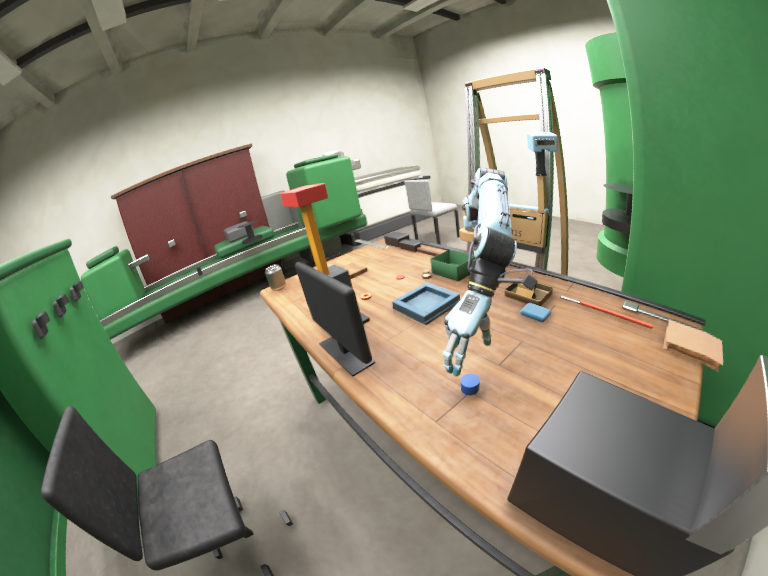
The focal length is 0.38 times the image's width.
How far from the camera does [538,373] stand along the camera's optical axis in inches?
25.60

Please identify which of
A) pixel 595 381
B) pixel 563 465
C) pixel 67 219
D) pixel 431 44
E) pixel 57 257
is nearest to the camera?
pixel 563 465

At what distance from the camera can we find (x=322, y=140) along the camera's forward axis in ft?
14.879

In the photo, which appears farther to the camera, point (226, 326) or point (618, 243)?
point (226, 326)

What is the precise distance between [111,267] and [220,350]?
1.707 metres

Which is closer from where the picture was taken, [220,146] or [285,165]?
[220,146]

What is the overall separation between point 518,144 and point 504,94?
3.179 feet

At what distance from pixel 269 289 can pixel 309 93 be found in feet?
14.065

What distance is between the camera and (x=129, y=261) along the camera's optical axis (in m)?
2.652

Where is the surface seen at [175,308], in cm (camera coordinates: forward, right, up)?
(346.5, -299.9, -29.5)

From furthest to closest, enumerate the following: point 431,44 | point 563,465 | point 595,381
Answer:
point 431,44 → point 595,381 → point 563,465

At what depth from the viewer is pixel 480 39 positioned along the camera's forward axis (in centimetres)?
380.2

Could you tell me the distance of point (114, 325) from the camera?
7.858 ft

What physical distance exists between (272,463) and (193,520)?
2.634ft

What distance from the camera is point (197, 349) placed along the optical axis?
2.676 metres

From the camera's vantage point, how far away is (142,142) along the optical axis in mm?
2815

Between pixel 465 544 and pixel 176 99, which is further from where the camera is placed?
pixel 176 99

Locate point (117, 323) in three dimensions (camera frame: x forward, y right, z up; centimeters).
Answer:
(241.9, -314.0, -41.8)

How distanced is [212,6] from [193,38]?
22.78 inches

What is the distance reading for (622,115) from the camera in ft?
3.222

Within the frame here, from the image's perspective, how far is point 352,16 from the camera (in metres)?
3.221

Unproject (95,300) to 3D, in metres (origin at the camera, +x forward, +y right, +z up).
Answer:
(2.220, -3.355, -0.145)

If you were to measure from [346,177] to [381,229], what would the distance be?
56.73 inches
